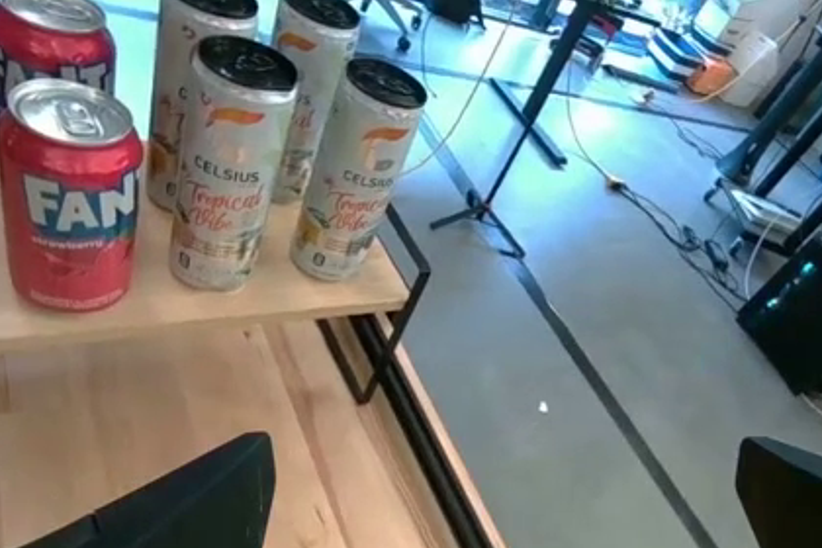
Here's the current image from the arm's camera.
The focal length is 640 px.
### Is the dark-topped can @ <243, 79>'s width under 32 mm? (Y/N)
N

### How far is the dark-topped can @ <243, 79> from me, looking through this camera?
336 mm

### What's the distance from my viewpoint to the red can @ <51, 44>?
355 mm

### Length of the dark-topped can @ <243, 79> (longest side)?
157 mm

